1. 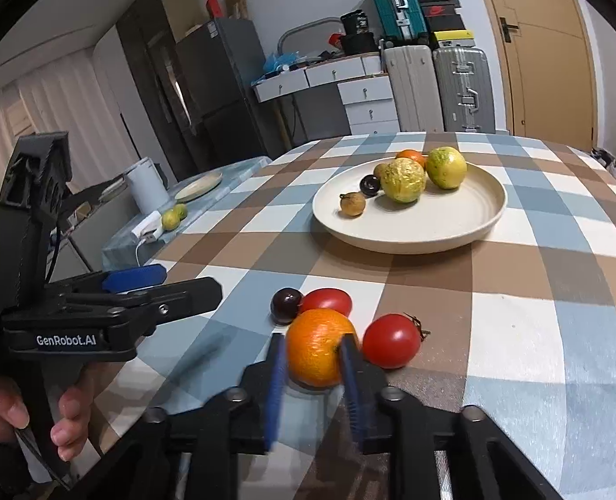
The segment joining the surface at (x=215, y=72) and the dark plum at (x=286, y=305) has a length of 264 centimetres.
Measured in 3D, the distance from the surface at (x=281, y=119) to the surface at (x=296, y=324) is 265 centimetres.
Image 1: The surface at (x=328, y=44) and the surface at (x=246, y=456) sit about 275 centimetres from each other.
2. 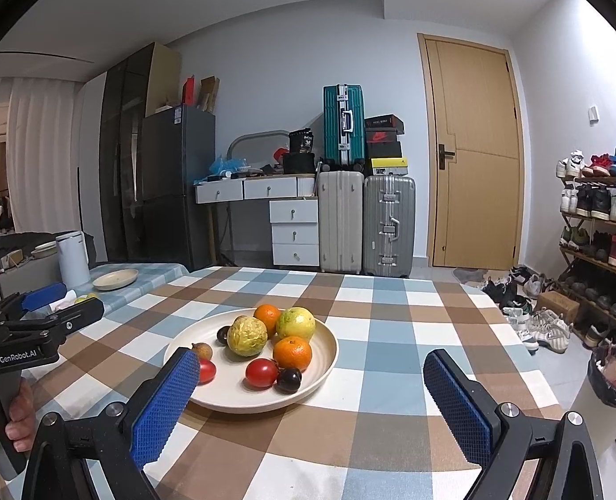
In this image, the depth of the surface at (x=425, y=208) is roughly 257 centimetres.
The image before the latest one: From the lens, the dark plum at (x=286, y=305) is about 19 centimetres away.
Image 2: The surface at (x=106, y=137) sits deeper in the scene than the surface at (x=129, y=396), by 228 centimetres.
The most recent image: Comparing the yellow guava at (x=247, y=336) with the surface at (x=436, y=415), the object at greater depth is the yellow guava at (x=247, y=336).
